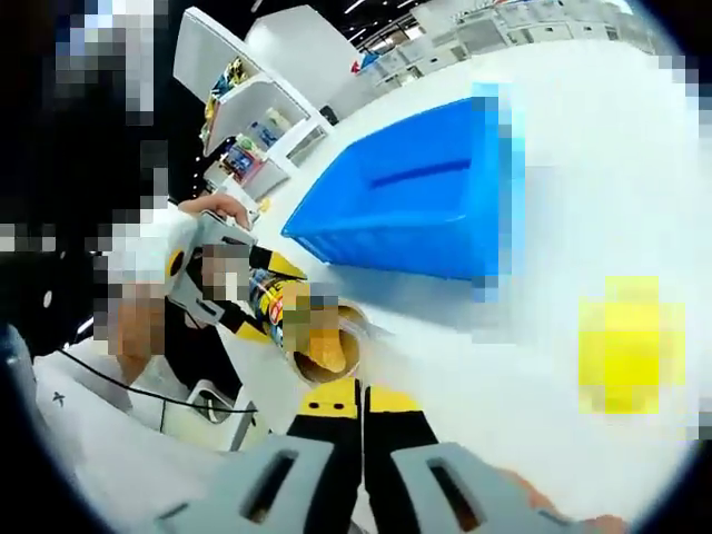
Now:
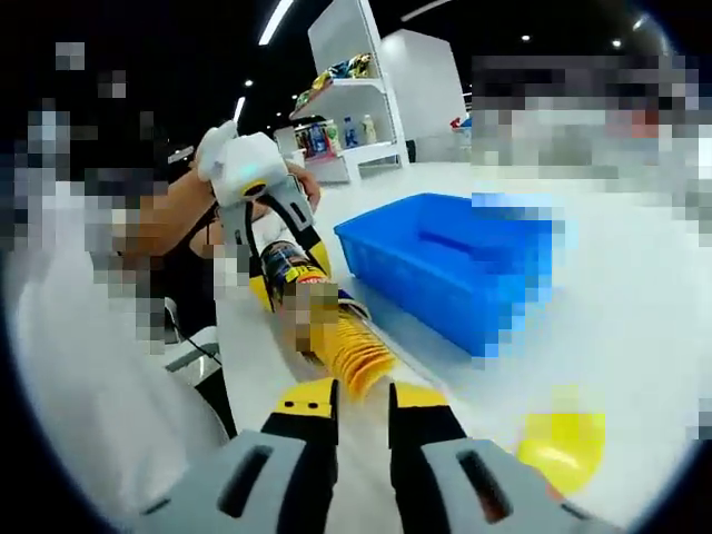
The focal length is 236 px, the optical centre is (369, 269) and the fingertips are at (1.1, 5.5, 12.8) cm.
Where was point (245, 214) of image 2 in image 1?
[192, 280]
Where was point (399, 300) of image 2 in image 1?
[379, 265]
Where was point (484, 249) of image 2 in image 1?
[444, 163]
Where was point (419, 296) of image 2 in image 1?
[393, 251]
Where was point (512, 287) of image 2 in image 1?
[489, 187]
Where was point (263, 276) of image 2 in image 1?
[247, 320]
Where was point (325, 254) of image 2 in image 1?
[286, 261]
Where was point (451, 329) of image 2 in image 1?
[443, 268]
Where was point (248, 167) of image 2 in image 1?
[157, 253]
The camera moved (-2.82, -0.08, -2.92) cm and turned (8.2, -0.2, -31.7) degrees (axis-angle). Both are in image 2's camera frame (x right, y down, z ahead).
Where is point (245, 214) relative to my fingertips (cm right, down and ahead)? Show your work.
Match in image 1: (192, 280)
Lens distortion: too large to triangulate
Estimated depth ≈ 22.4 cm
Right of the camera ≈ -13.4 cm
Down from the camera ≈ -6.0 cm
Offset = (right, down, depth) − fingertips = (-13.4, -6.0, 22.4) − (1.1, 5.5, 12.8) = (-14.5, -11.5, 9.6) cm
Between the fingers? no
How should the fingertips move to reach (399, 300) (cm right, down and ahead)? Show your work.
Match in image 1: (379, 265)
Lens distortion: small
Corrected for the turn = (379, 265) rotated by (-8.2, 0.2, 31.7) degrees = (371, 303)
Parallax in x = 371 − 399 = -28 px
Pixels from centre = 371 − 369 = 2 px
Depth = (focal length × move right − pixels from centre × move ahead) / parallax = (236 × (-2.82) − 2 × (-2.92)) / (-28) = (-665.52 − (-5.84)) / (-28) = -659.68 / (-28) = 23.6 cm
Right of the camera = (x − centre x) × depth / focal length = (399 − 369) × 23.6 / 236 = 3.0 cm
Down from the camera = (y − centre y) × depth / focal length = (300 − 269) × 23.6 / 236 = 3.1 cm
Offset = (right, down, depth) − fingertips = (3.0, 3.1, 23.6) − (1.1, 5.5, 12.8) = (1.9, -2.4, 10.8) cm
Between the fingers? no
